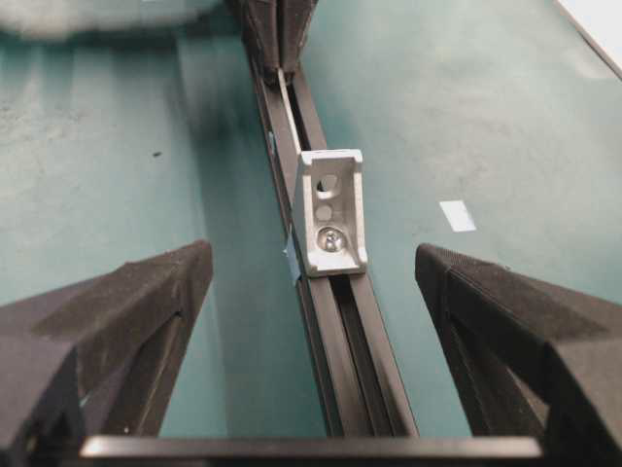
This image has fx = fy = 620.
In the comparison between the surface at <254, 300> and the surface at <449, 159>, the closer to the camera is the surface at <254, 300>.
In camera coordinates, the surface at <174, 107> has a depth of two hundred ninety-nine millimetres.
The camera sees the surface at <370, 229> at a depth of two hundred fifty-four millimetres.
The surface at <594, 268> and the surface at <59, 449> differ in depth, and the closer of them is the surface at <59, 449>.
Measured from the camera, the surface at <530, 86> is three hundred thirty-two millimetres away.
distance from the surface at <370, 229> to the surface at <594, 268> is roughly ninety-one millimetres
